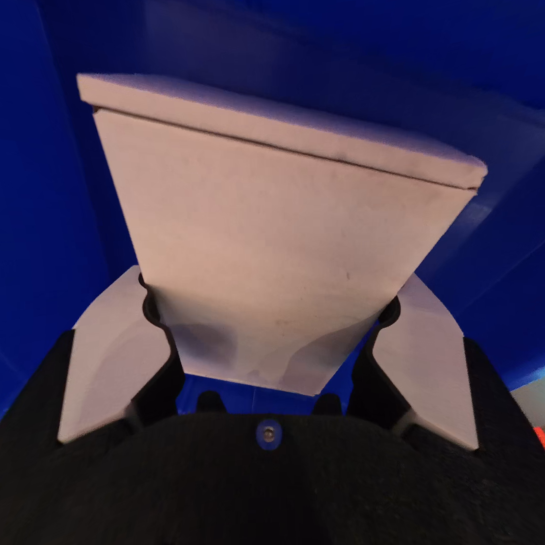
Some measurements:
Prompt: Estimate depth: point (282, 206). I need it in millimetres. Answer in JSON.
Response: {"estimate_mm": 71}

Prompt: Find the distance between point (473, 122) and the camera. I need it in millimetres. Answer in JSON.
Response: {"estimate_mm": 102}

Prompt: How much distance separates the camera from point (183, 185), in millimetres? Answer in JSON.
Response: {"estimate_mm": 70}

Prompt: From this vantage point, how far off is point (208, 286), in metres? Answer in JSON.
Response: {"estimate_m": 0.097}

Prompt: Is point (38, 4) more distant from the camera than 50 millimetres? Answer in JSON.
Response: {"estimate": true}

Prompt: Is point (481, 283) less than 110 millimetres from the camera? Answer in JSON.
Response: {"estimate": false}

